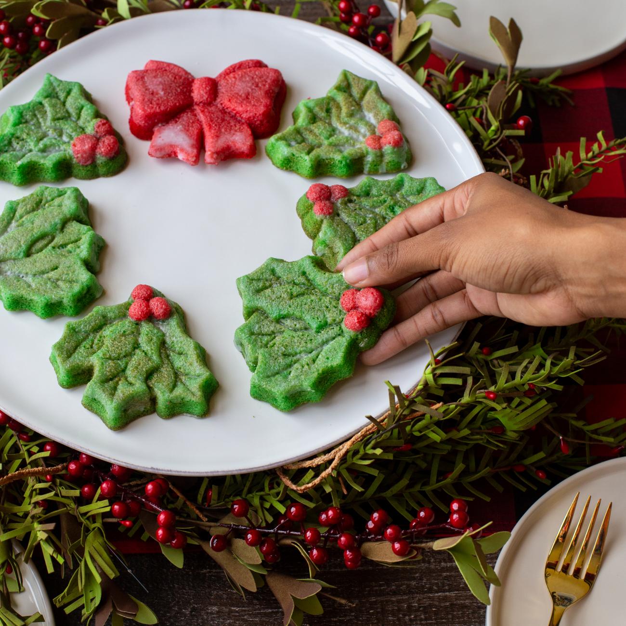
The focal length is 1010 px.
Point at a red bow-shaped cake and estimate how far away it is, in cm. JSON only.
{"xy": [204, 110], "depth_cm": 59.5}
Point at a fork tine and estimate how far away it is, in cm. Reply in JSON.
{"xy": [598, 548], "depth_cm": 50.9}
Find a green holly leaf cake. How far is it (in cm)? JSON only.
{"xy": [135, 361], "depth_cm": 53.0}
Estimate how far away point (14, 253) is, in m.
0.552
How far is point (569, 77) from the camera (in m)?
0.676
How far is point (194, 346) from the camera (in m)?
0.533
